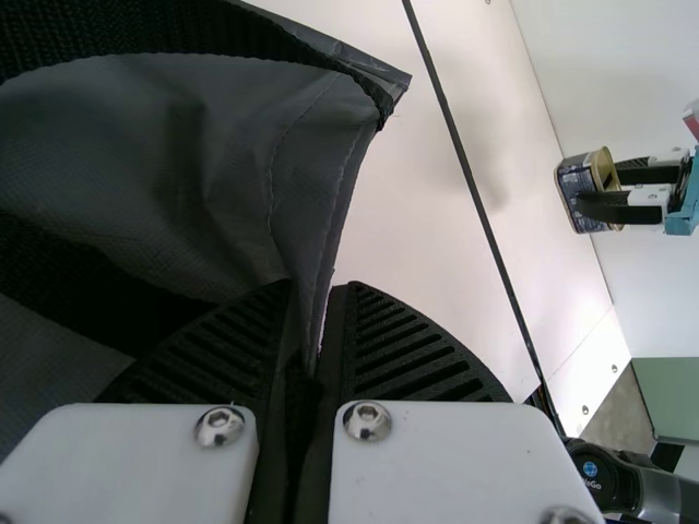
**Question:** What is the distance between the camera and the point at (595, 249)? Answer in a sentence.
**Answer:** The camera is separated from the point at (595, 249) by 775 millimeters.

**Question:** between the point at (459, 278) and the point at (620, 418) which is further from camera
Answer in a sentence.
**Answer:** Depth comparison of the point at (459, 278) and the point at (620, 418): the farther is the point at (620, 418).

**Question:** Need depth of the point at (661, 105) from the camera. Answer in a sentence.
**Answer:** Along the camera's viewing axis, the point at (661, 105) is 640 millimeters out.

**Question:** Distance, the point at (620, 418) to the point at (661, 105)? Answer in a sentence.
**Answer:** The straight-line distance between the point at (620, 418) and the point at (661, 105) is 2301 millimeters.

